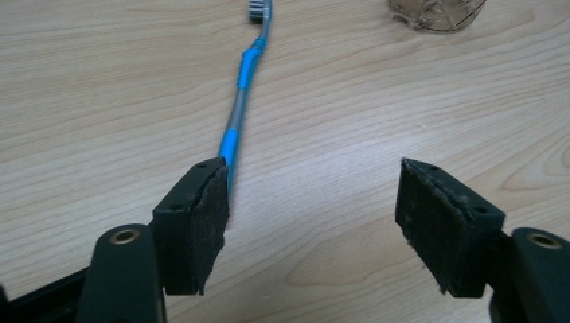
Could you figure out which of the toothbrush at column 243, row 101 and the mug at column 436, row 12 is farther away?
Options: the toothbrush | the mug
Answer: the mug
Quick one: depth of pixel column 473, row 201?
Options: 7.0 cm | 11.1 cm
Answer: 7.0 cm
Give the depth of pixel column 81, row 46 relative to the camera.
Options: 19.9 cm | 36.8 cm
Answer: 19.9 cm
Pixel column 254, row 158 and pixel column 45, row 57: which is further from the camera?
Options: pixel column 254, row 158 | pixel column 45, row 57
Answer: pixel column 45, row 57
What distance separates the mug at column 436, row 12 from pixel column 356, row 244?
Options: 37.1 cm | 19.2 cm
Answer: 19.2 cm
How far off is pixel column 356, row 244 from whoever took this picture?
Options: 29.2 cm | 13.9 cm
Answer: 13.9 cm
What is the distance between the camera and pixel column 213, row 234?
Options: 2.2 cm | 8.3 cm | 16.0 cm | 4.3 cm
Answer: 8.3 cm
What distance separates pixel column 445, row 148 from the camera?
Options: 17.1 cm | 9.2 cm
Answer: 17.1 cm
